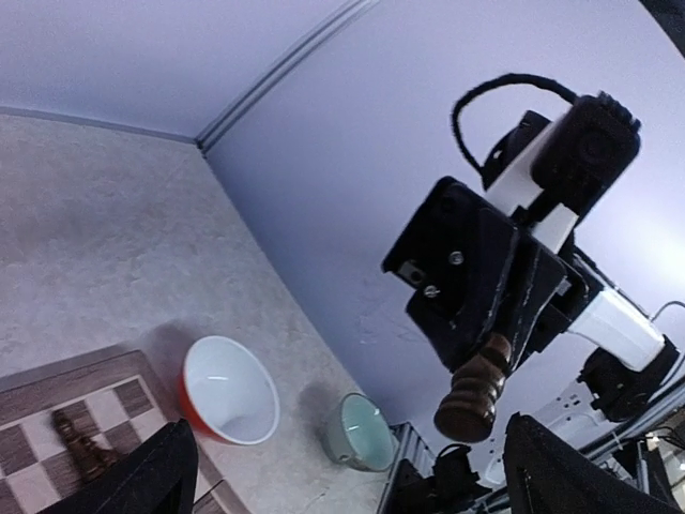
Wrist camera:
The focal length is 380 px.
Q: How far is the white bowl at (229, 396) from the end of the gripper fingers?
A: It's 12.8 in.
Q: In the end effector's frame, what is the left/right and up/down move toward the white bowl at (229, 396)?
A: Go 4.9 in to the left and 8.4 in down.
